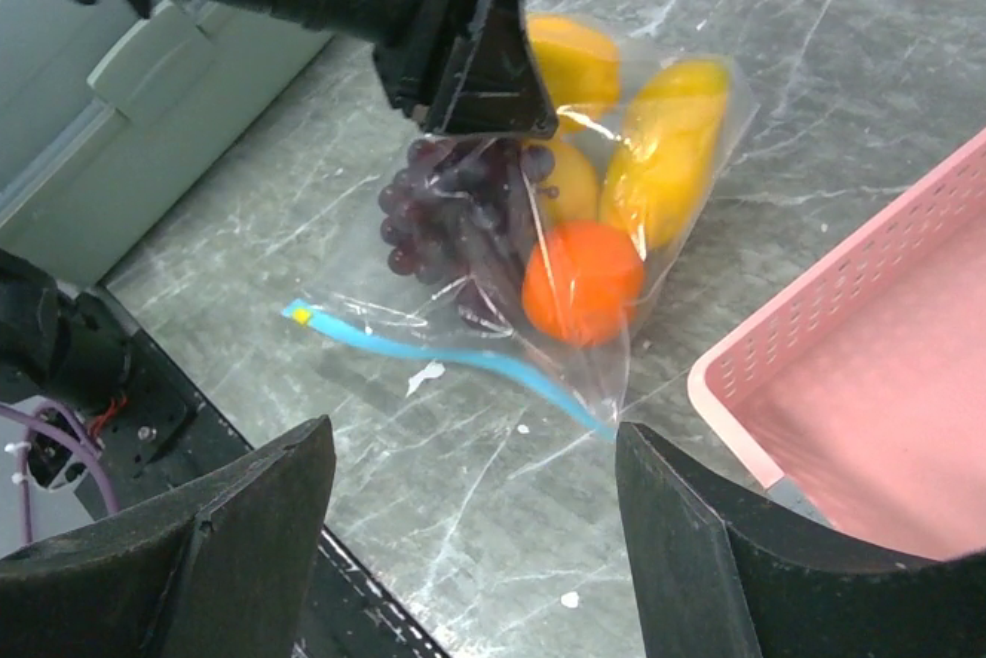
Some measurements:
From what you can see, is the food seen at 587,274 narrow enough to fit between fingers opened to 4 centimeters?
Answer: No.
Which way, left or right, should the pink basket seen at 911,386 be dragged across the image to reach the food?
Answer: Left.
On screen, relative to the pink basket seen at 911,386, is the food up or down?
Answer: Up.
